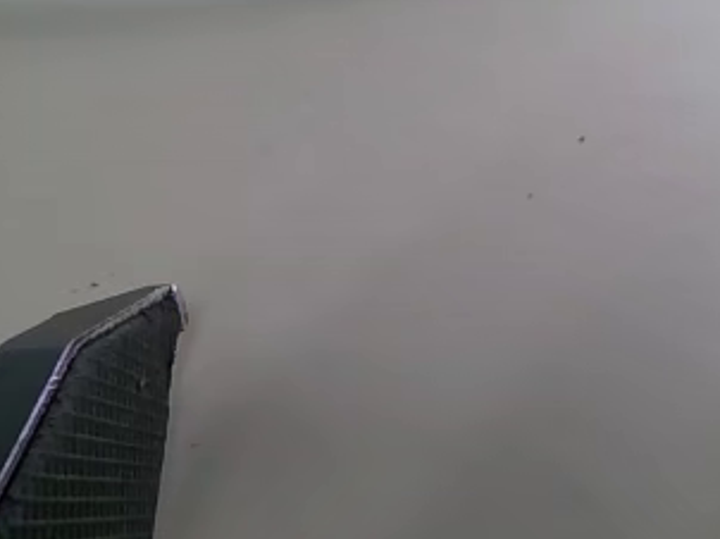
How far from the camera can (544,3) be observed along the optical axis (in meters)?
0.160

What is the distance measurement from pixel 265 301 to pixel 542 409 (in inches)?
1.41

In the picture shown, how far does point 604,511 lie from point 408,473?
21mm

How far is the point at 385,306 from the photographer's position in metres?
0.115

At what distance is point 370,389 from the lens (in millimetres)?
107

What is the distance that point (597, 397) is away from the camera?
0.106 meters

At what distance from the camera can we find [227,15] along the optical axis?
0.159 metres

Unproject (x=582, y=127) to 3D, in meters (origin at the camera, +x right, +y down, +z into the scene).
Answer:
(0.033, -0.021, 0.138)

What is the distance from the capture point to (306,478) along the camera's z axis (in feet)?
0.331

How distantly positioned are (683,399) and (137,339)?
0.199ft

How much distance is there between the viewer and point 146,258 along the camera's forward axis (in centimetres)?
12.2

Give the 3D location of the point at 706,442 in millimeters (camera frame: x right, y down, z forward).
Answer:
(38, 19, 102)

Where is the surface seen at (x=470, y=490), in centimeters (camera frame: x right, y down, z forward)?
(1.2, 2.4, 10.0)

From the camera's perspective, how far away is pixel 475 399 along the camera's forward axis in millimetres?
107

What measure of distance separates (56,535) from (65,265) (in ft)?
0.193

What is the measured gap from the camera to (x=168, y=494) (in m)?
0.099
